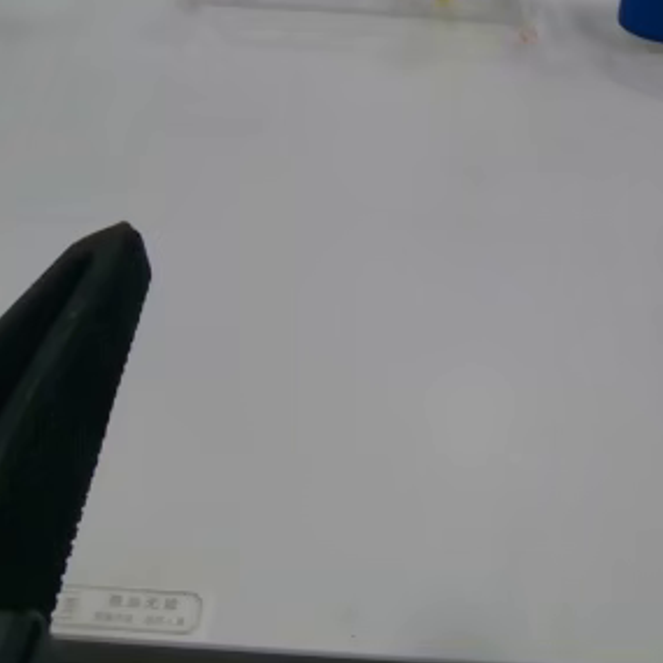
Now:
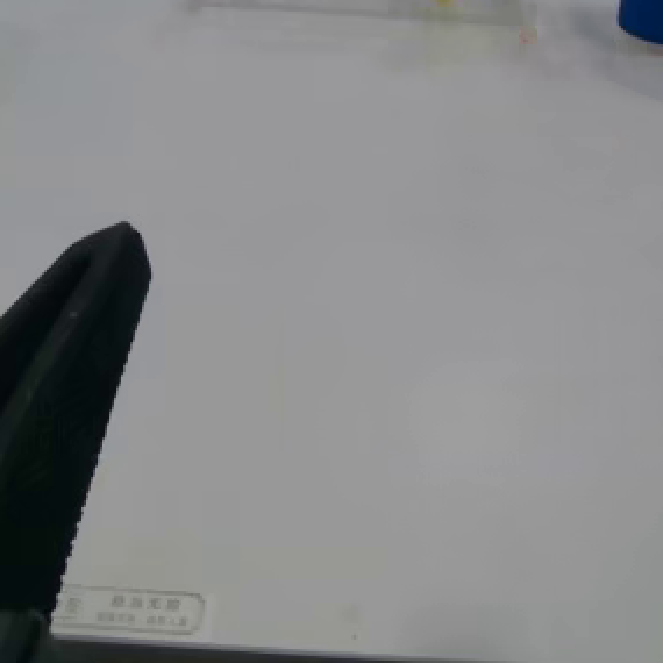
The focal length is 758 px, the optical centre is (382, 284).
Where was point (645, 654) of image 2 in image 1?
[645, 654]
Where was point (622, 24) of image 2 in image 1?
[622, 22]
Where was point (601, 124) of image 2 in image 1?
[601, 123]
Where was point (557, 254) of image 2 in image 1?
[556, 253]
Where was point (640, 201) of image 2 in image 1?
[641, 199]
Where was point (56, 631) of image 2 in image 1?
[56, 631]
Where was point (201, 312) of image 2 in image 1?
[200, 311]
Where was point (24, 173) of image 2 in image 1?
[23, 172]
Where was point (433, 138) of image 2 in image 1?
[433, 137]
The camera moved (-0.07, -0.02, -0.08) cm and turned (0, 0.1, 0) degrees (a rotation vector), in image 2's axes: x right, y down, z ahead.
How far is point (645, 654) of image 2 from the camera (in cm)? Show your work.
Same point in image 1: (645, 654)
Lens distortion: small
Without the rotation = (645, 654) rotated by (0, -0.1, 0) degrees = (644, 654)
Shift in x = 644 - 645 = -1 px, too small to triangulate
Depth ≈ 21.8 cm
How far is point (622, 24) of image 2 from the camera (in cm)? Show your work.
Same point in image 1: (622, 22)
Lens distortion: small
Without the rotation = (622, 22) rotated by (0, -0.1, 0) degrees = (621, 22)
Shift in y = 22 - 24 = -2 px, too small to triangulate
Depth ≈ 51.9 cm
